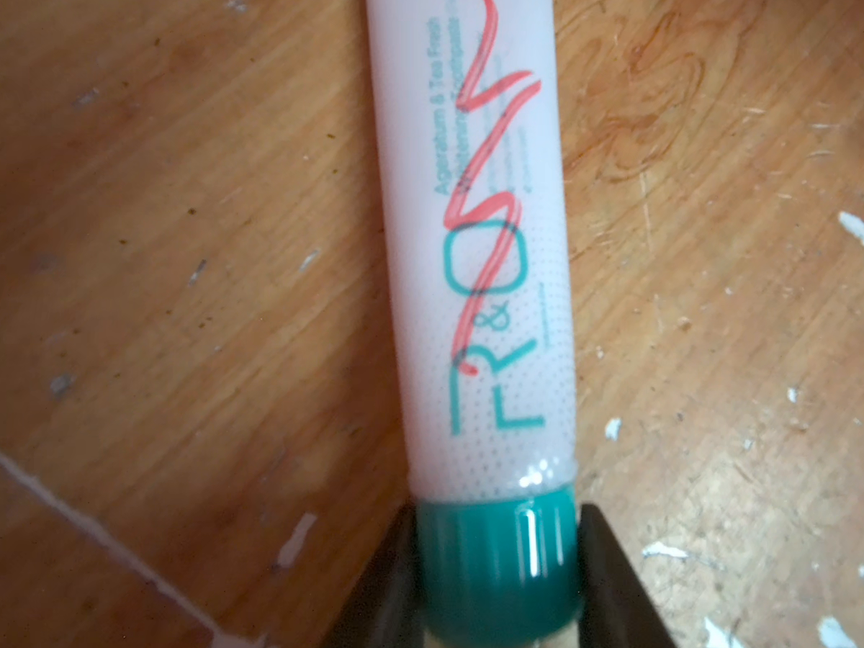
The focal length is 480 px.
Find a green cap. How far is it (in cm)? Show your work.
Pixel: (500, 573)
Edge pixels: (421, 581), (576, 562)
Span in pixels = √((576 - 421)² + (581 - 562)²) = 156 px
Actual span ≈ 2.6 cm
Distance = focal length × actual span / span in pixels = 480 × 2.6 / 156 = 8.0 cm
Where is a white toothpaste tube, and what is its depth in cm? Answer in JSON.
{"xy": [471, 212], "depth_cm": 9.2}
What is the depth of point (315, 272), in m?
0.104
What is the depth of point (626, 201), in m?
0.120
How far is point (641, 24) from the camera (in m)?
0.132
